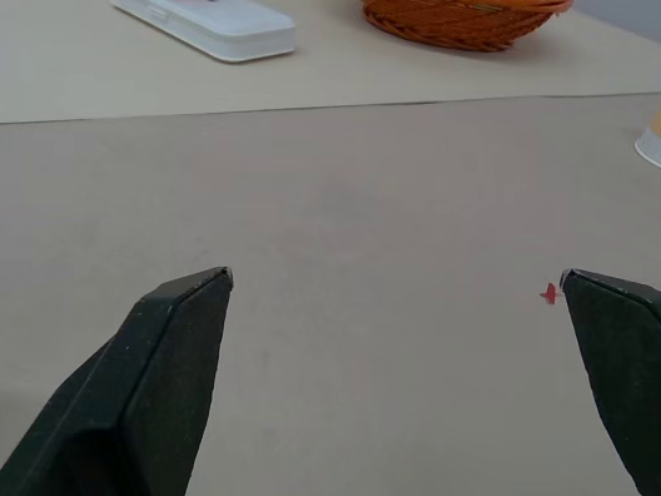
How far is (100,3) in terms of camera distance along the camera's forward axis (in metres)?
0.531

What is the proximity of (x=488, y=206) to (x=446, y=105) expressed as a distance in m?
0.152

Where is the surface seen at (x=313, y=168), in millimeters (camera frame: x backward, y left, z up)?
(-305, 10, 49)

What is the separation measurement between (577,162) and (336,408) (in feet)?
0.946

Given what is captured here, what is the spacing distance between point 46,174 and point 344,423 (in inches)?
8.25

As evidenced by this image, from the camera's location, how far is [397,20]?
0.540 m

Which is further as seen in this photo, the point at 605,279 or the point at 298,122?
the point at 298,122

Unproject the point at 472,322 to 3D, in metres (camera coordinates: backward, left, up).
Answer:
(-0.214, -0.062, -0.033)

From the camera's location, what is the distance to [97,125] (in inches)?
12.49

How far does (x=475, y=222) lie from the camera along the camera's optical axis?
278 millimetres

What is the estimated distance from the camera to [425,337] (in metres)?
0.204

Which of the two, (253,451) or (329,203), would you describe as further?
(329,203)

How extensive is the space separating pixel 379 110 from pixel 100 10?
32.8 centimetres

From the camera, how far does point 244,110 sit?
35.9 cm

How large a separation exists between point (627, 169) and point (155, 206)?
1.094 ft

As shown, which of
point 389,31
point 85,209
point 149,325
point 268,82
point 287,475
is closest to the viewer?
point 149,325

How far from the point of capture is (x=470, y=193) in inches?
11.96

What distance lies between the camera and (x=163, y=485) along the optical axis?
0.069m

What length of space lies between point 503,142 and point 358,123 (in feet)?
0.368

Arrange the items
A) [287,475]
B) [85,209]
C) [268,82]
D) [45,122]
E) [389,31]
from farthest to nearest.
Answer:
1. [389,31]
2. [268,82]
3. [45,122]
4. [85,209]
5. [287,475]

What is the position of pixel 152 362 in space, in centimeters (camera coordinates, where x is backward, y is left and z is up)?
(-6.7, 2.4, -1.5)

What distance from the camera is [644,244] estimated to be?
0.281 meters

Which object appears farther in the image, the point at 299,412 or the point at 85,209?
the point at 85,209
